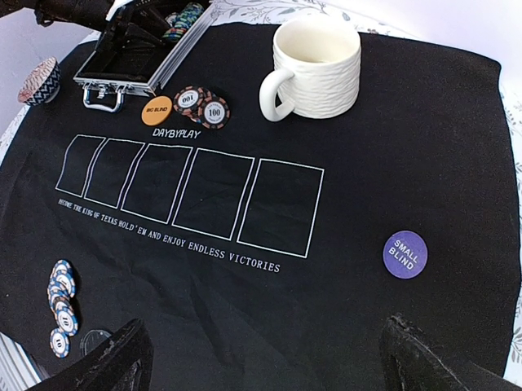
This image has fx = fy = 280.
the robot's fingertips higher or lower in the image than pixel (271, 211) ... lower
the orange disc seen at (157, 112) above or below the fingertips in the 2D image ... above
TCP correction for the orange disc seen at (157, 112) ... left 146 mm, up 39 mm
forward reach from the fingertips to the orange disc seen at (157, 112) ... 308 mm
